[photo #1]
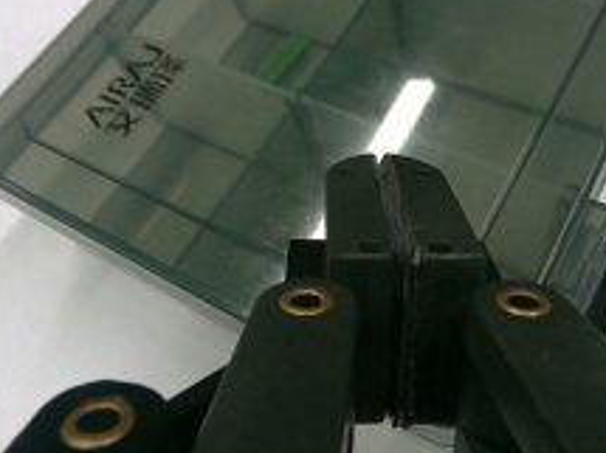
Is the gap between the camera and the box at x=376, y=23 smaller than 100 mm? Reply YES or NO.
NO

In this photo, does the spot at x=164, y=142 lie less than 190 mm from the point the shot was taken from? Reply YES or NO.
YES

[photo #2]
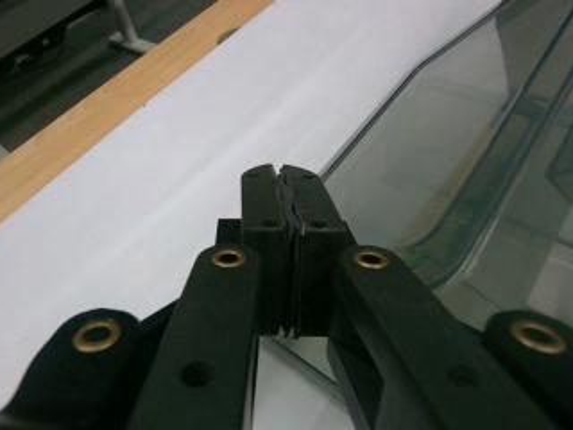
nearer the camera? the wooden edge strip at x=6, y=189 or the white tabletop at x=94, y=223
white tabletop

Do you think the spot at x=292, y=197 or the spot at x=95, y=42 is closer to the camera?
spot at x=292, y=197

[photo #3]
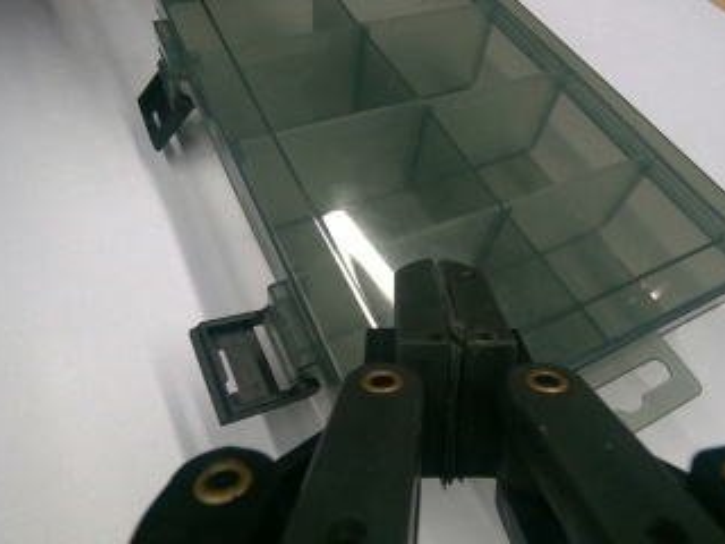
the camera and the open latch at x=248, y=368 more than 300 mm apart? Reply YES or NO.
NO

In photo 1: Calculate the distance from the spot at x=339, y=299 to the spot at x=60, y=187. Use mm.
90

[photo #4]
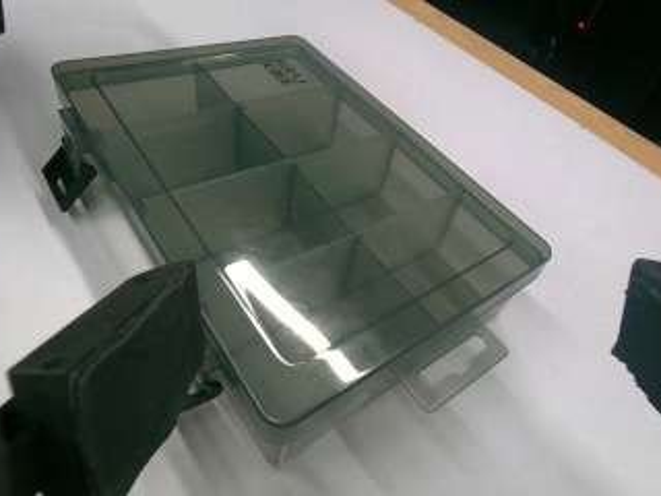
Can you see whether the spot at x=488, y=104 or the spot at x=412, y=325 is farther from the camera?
spot at x=488, y=104

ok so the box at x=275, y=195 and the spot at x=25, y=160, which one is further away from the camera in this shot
spot at x=25, y=160

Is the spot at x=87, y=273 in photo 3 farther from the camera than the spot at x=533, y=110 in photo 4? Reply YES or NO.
NO

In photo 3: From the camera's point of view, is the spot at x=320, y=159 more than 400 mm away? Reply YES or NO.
NO

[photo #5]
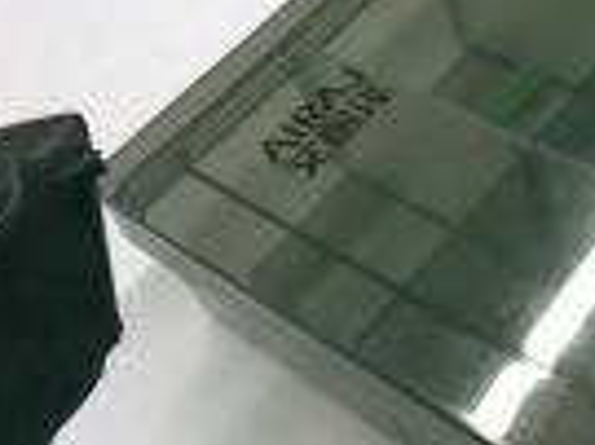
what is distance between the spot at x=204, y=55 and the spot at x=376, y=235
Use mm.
138

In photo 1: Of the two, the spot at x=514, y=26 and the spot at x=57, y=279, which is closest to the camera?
spot at x=514, y=26

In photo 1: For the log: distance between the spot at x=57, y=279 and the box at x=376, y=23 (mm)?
117

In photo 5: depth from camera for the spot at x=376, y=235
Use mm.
163

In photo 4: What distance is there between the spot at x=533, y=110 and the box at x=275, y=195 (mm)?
265

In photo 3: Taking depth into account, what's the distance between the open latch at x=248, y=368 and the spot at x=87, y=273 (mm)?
82

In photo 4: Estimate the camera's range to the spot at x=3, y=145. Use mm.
242

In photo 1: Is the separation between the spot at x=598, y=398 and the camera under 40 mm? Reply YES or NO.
NO

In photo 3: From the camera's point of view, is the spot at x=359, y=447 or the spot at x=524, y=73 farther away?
spot at x=524, y=73

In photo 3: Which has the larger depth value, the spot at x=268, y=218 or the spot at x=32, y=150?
spot at x=32, y=150

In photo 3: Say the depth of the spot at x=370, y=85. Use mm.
196

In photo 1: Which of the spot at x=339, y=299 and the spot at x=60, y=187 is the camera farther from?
spot at x=60, y=187

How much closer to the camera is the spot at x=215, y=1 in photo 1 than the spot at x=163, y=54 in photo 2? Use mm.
233

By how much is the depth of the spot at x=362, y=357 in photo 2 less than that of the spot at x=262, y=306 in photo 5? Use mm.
86

